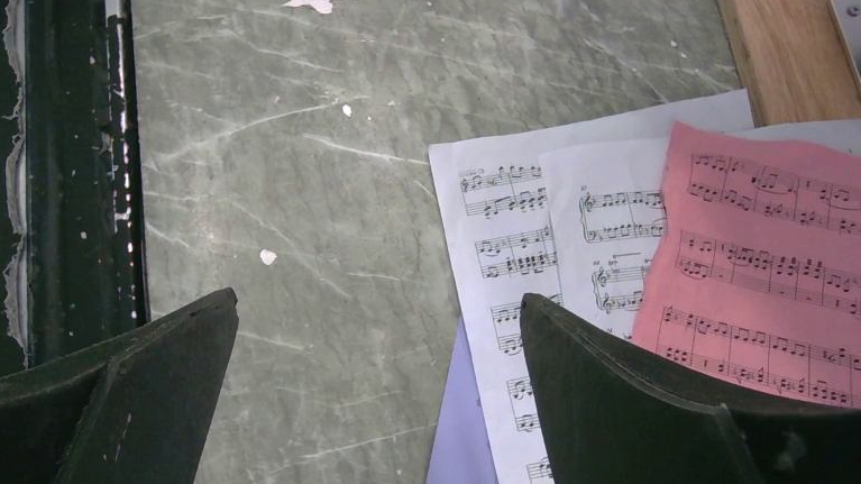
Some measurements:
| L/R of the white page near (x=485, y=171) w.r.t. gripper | right |
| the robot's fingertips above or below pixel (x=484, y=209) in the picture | below |
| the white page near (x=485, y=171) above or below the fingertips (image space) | above |
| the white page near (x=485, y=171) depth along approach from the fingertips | 0.151 m |
